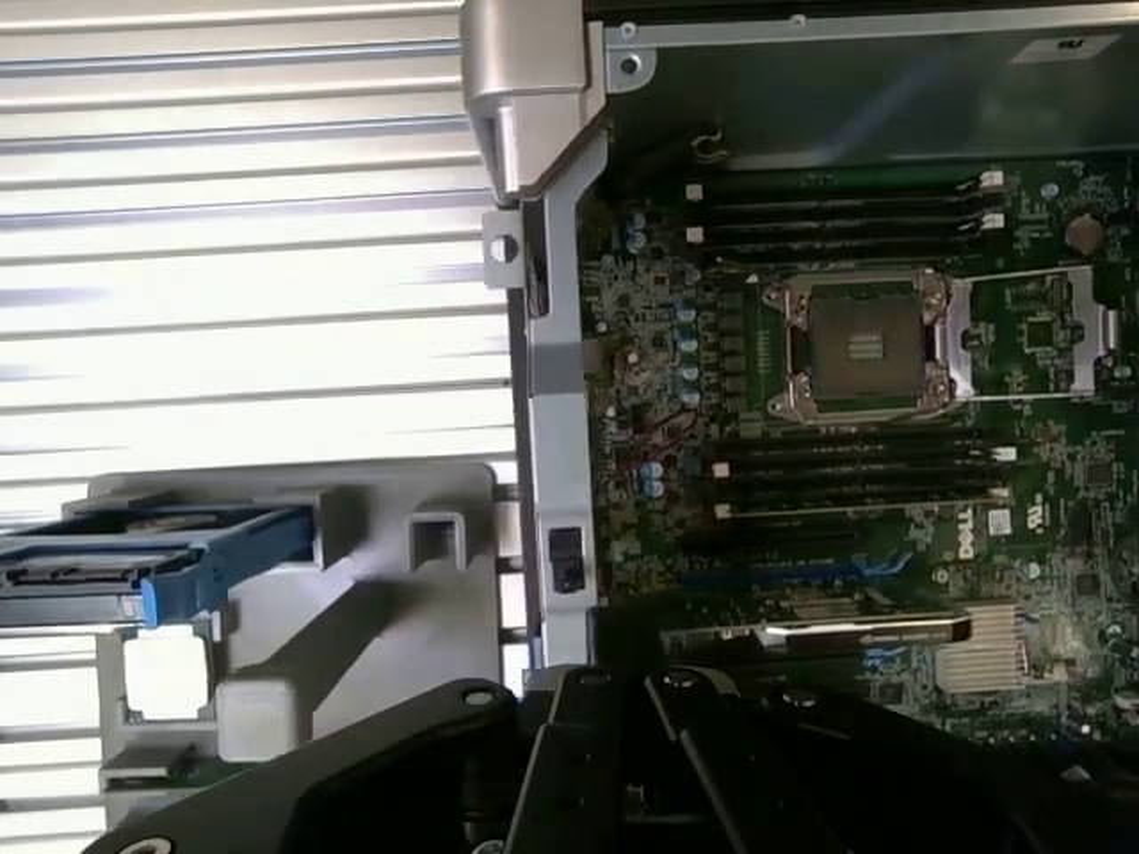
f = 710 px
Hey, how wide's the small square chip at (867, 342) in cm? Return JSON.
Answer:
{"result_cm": 5.8}
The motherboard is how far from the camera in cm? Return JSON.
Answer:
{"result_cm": 35.6}
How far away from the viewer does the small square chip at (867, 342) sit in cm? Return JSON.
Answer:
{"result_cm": 35.5}
